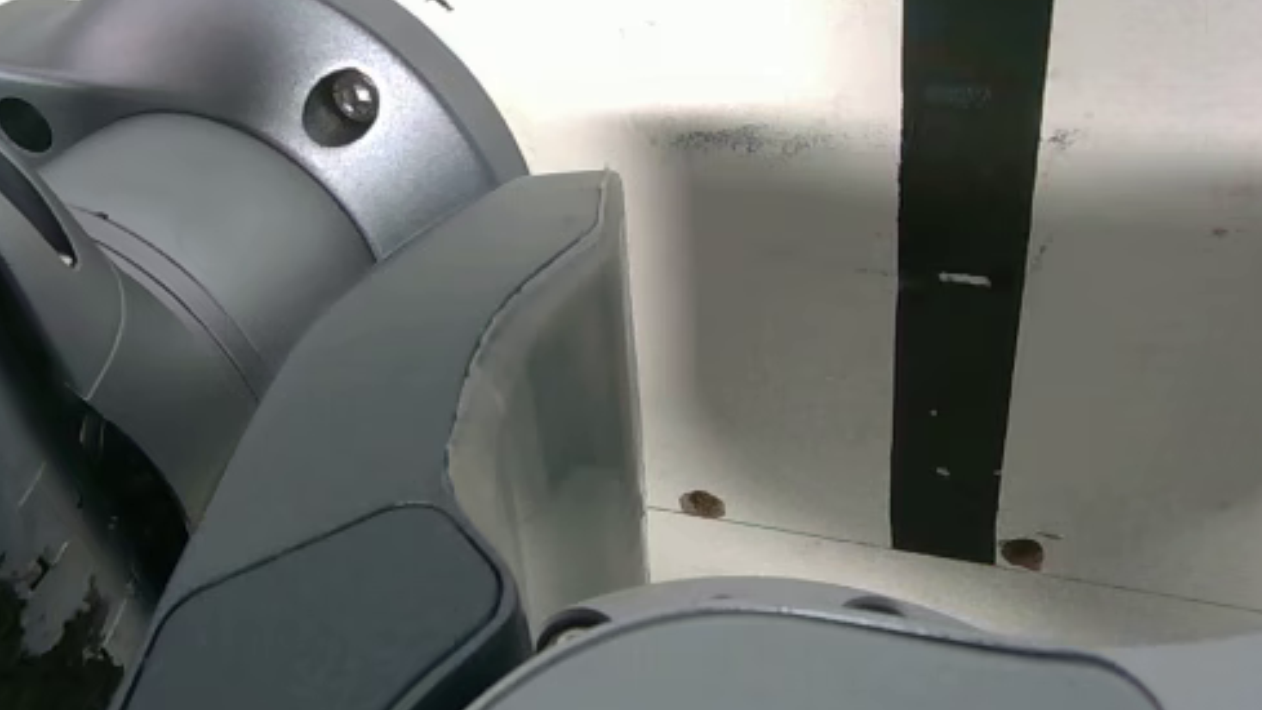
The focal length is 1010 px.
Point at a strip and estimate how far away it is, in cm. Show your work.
Location: (981, 148)
Opposite edges: (901, 129), (1038, 143)
Size in pixels = √((1038 - 901)² + (143 - 129)²) = 138 px
True size ≈ 2.0 cm
Depth = focal length × true size / size in pixels = 1010 × 2.0 / 138 = 14.6 cm
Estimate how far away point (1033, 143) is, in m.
0.149
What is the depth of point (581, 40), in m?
0.164
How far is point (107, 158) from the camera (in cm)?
15.7
